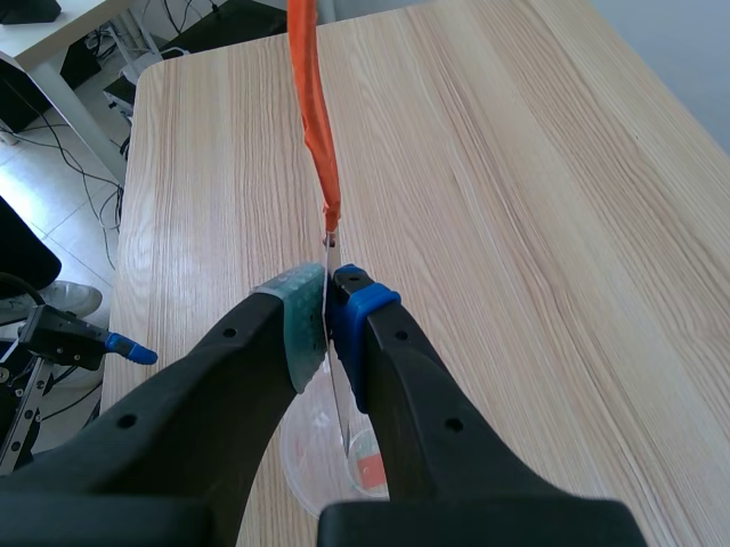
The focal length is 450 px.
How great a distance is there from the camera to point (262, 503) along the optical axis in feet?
1.03

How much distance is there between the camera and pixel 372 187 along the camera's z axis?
45.7cm

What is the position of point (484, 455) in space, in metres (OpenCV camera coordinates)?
(0.015, 0.025, 0.061)

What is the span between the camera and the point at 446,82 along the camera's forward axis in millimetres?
528

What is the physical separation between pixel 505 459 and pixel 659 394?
0.33 m

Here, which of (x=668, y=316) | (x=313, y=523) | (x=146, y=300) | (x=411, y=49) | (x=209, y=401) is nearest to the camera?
(x=209, y=401)

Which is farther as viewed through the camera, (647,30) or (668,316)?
(647,30)

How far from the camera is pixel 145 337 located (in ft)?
1.29

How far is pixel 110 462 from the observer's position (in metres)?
0.06

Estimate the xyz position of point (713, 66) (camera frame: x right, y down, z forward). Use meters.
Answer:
(0.587, -0.353, 0.758)

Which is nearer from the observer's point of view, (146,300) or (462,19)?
(146,300)

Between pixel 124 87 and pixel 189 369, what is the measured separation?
1165 mm

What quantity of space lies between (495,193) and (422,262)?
0.352 feet

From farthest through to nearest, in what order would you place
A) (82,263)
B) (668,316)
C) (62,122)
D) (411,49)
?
1. (62,122)
2. (82,263)
3. (411,49)
4. (668,316)

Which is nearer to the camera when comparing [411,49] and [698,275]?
[698,275]

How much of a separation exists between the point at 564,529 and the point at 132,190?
1.769ft

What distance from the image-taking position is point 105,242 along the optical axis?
1361 millimetres

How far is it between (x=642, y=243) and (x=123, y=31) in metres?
1.75

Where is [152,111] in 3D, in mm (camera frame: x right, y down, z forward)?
(-277, -202, 558)

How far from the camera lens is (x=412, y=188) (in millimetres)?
451

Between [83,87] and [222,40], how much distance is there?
1.09m

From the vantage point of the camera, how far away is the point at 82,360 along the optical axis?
327 mm

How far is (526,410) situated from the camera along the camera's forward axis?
1.080 feet
